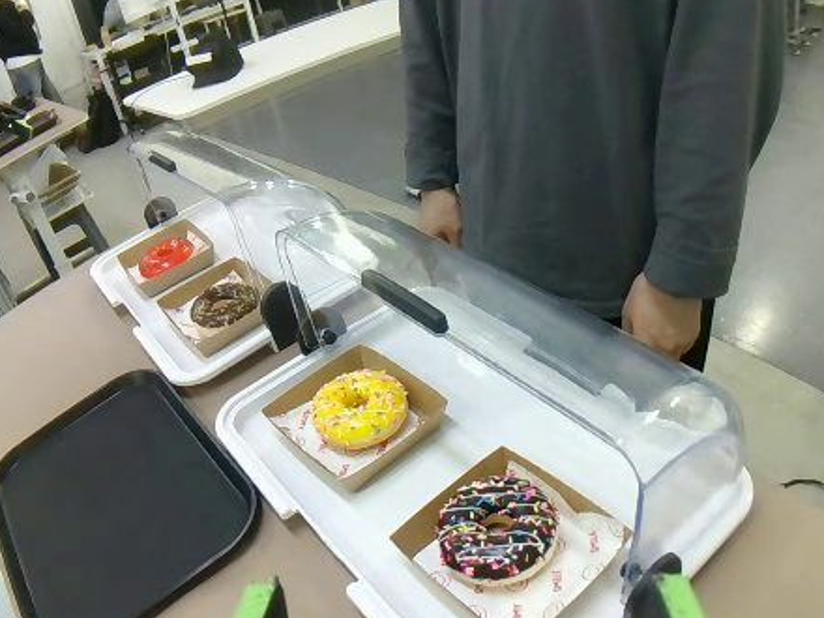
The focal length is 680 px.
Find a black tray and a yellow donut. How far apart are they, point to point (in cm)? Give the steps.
Black tray: at (117, 502), depth ≈ 64.0 cm
Yellow donut: at (358, 407), depth ≈ 64.1 cm
Gap in the image plane ≈ 27.7 cm
Depth gap = 64.1 − 64.0 = 0.1 cm
Straight-line distance = √(gap in the image plane² + depth gap²) = √(27.7² + 0.1²) = 27.7 cm
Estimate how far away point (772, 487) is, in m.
0.521
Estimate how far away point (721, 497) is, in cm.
48.6
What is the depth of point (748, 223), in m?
2.384
